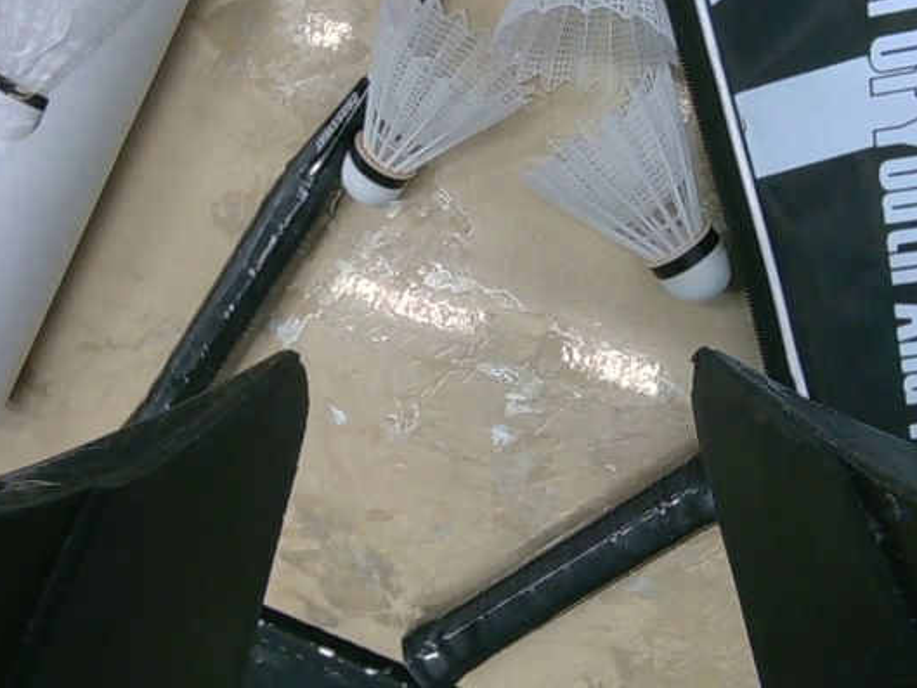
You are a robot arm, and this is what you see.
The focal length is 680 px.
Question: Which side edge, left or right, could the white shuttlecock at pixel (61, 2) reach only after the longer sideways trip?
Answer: right

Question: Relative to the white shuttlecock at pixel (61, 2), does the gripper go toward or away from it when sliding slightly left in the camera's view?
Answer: toward

